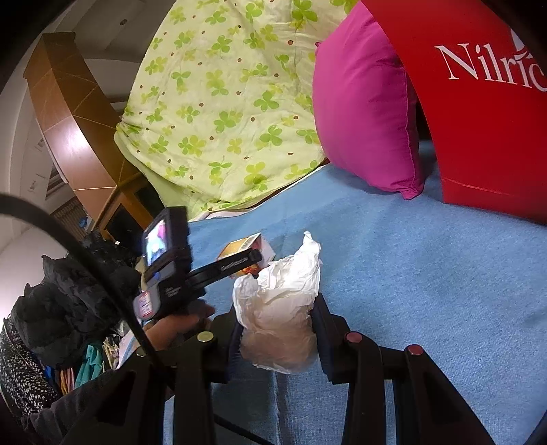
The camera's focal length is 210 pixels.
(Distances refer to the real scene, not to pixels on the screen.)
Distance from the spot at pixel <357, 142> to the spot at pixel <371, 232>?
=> 0.155 m
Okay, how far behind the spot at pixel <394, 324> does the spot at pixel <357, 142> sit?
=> 0.141 m
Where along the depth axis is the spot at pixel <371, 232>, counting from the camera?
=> 0.252 m
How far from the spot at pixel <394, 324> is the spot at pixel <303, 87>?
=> 0.765 m
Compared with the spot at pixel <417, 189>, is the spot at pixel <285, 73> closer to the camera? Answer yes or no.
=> no
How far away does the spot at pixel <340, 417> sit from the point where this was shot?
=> 0.117 m
